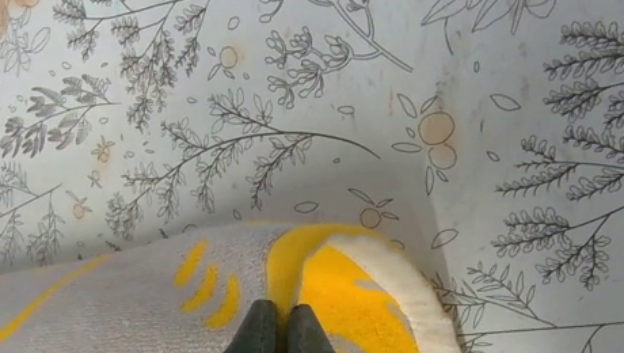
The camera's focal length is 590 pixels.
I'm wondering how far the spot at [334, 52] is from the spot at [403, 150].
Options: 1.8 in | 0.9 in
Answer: 1.8 in
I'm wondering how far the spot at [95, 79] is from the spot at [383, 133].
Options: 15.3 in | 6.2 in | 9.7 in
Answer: 6.2 in
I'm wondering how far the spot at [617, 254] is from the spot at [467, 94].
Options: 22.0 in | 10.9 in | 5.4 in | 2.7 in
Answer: 2.7 in
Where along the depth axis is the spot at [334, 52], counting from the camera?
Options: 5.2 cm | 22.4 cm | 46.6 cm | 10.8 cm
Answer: 22.4 cm
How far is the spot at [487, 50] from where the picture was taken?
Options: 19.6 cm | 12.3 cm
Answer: 19.6 cm
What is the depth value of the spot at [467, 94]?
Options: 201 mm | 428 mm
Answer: 201 mm
